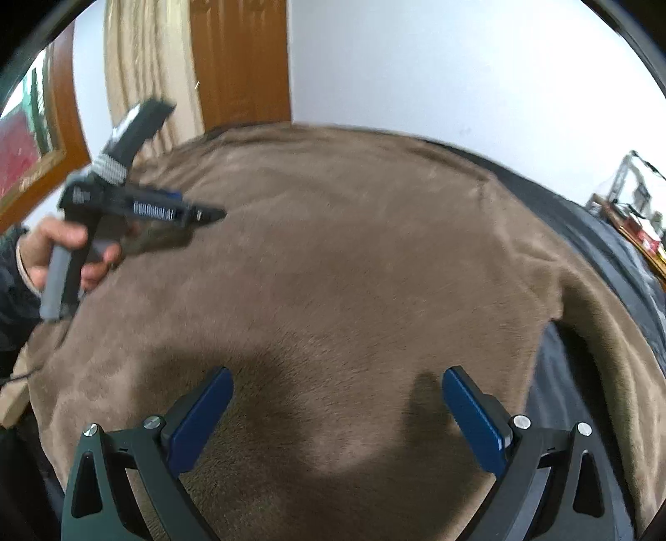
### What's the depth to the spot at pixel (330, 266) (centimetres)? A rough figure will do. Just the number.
18

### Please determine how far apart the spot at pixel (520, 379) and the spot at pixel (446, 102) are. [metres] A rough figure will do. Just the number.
1.56

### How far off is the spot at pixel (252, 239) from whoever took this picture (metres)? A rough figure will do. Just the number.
0.20

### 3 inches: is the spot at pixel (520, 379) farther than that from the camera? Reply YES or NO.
YES

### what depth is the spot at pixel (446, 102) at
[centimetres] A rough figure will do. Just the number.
107

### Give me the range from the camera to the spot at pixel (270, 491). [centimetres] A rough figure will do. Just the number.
9

